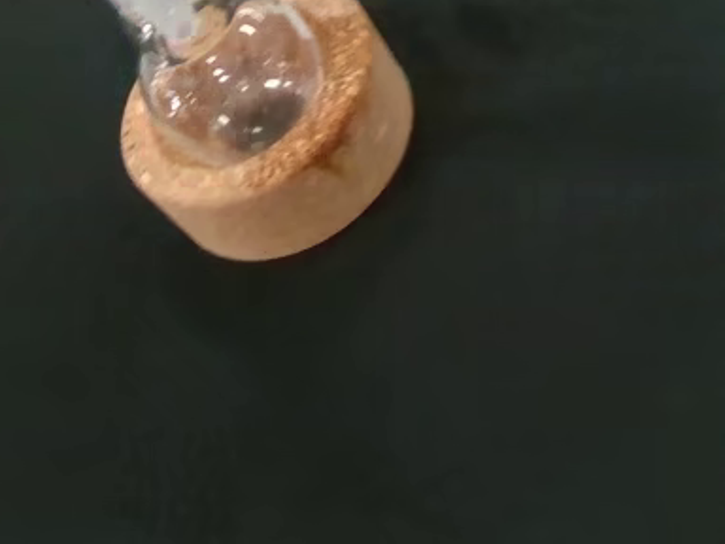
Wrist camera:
Q: Tell me how far into the scene pixel (620, 89) sits, measured from the camera. Measure in millimeters. A rough figure will do. Just the number.
A: 301
Q: Say the depth of pixel (76, 48). Measure in millimeters. A rough figure will do. Just the number.
A: 416
Q: how far apart pixel (76, 48) and pixel (661, 25)
Measure in millimeters. A rough figure will do. Just the number.
A: 213
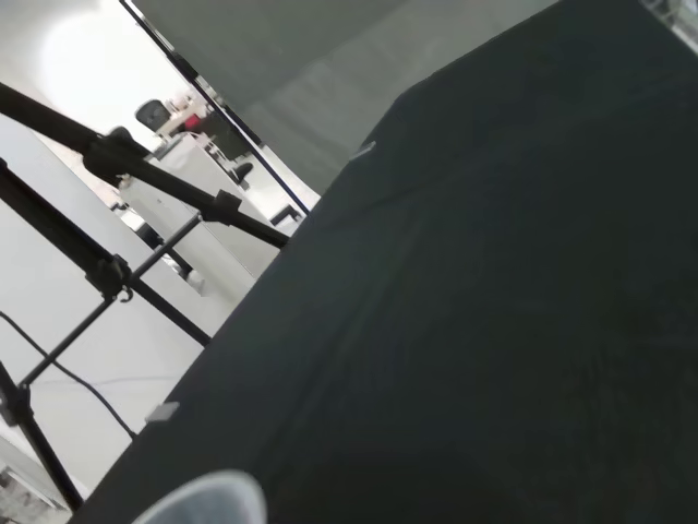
Q: Tell me how far into the scene pixel (565, 257) sits, measured from the camera. Measure in millimeters. A rough figure will do. Just the number.
A: 388
Q: Say the depth of pixel (293, 300). Measure in millimeters. A rough figure will do. Just the number.
A: 618
Q: how far apart pixel (526, 205) and pixel (646, 277)
Measure in millimeters. A rough figure will do. Just the number.
A: 146
